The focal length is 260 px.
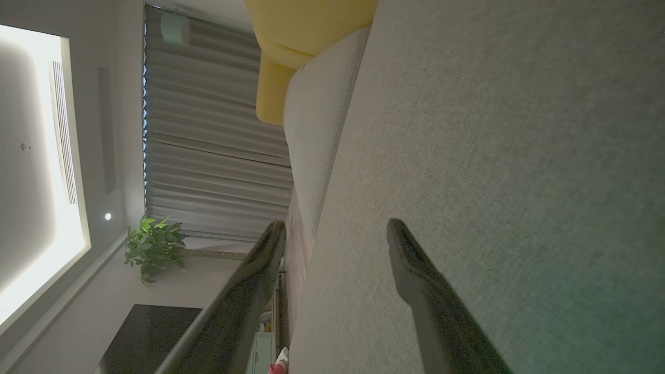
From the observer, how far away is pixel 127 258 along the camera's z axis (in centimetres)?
301.4

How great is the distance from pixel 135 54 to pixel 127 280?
2.67 m

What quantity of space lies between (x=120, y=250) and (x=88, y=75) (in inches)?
84.48

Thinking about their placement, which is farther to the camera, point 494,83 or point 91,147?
point 91,147

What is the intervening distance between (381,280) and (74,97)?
356.9cm

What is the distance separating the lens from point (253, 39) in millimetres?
3122

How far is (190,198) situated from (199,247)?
750mm

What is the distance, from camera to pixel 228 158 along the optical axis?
3.63m

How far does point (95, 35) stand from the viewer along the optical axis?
2.50 metres

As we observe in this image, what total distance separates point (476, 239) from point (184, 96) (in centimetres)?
394.9

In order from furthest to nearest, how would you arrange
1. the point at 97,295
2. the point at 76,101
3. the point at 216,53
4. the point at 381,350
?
1. the point at 216,53
2. the point at 97,295
3. the point at 76,101
4. the point at 381,350

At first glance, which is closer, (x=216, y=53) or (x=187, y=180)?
(x=216, y=53)

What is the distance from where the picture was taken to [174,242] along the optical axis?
3.20 meters

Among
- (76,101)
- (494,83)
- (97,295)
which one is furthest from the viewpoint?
(97,295)

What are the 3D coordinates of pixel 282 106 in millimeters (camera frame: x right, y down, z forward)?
(-549, -1104, 2780)

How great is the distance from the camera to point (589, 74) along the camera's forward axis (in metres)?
0.09

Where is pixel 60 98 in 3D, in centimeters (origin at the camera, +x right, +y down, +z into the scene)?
(-245.2, -97.7, 216.9)

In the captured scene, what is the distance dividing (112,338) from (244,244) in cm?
204.1

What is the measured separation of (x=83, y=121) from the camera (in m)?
2.56

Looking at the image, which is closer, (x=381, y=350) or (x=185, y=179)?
(x=381, y=350)

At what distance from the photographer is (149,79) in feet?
10.15

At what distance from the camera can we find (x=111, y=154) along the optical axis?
313.1 centimetres

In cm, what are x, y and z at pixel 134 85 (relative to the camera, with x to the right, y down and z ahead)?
(-241.6, -148.2, 303.0)
